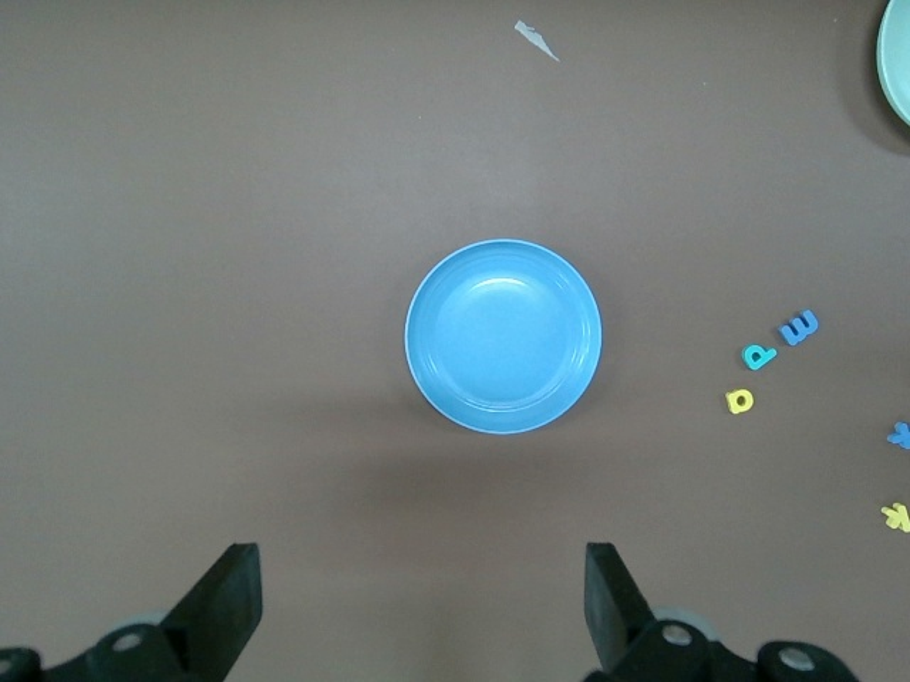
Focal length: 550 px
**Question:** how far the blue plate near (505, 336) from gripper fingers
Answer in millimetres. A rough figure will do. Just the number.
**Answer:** 417

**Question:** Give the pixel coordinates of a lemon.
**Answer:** not in this picture

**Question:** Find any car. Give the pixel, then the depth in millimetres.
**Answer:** not in the image

